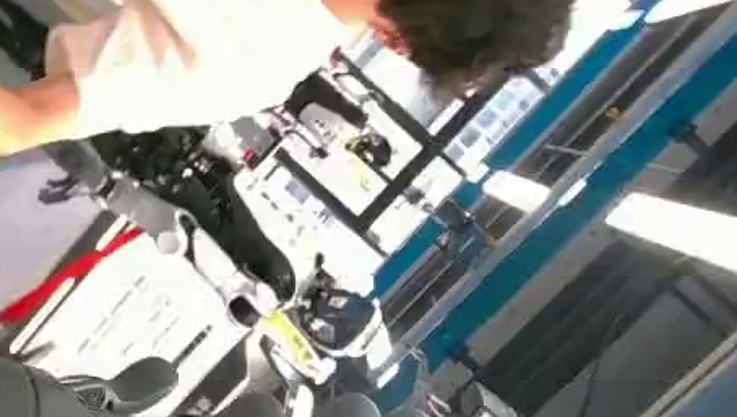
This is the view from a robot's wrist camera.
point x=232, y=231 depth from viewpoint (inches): 78.5
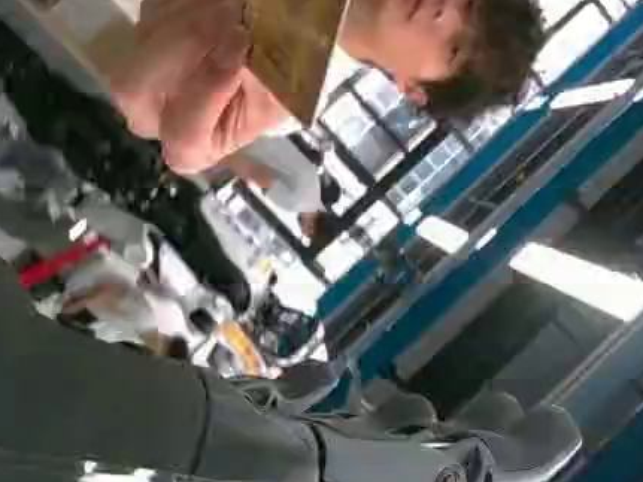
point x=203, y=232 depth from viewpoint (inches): 85.1
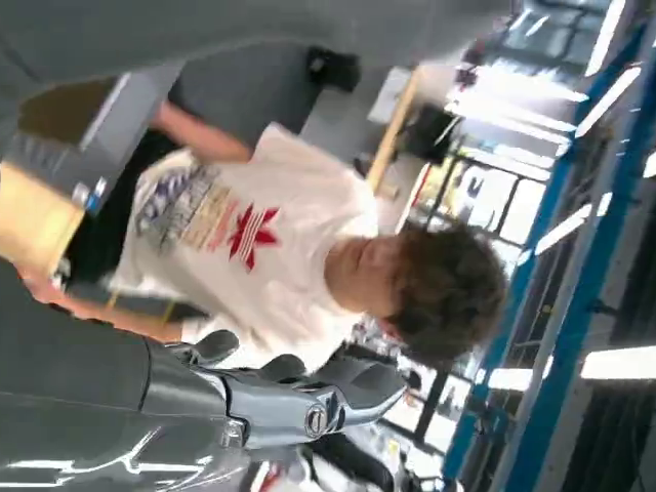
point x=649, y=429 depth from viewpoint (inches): 121.4
